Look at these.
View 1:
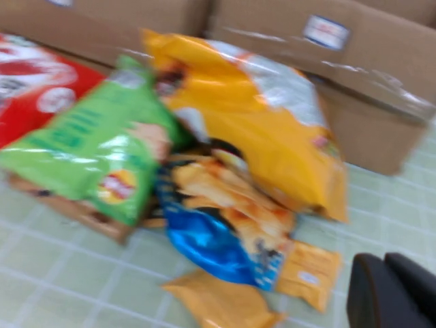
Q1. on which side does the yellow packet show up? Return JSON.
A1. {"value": "right"}

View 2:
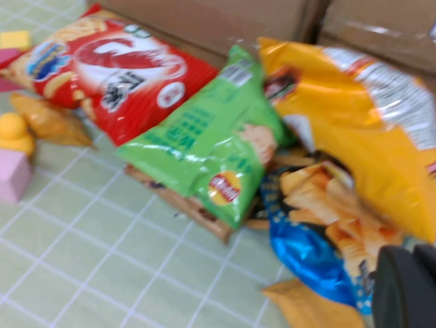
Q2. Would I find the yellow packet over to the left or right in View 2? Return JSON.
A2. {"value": "left"}

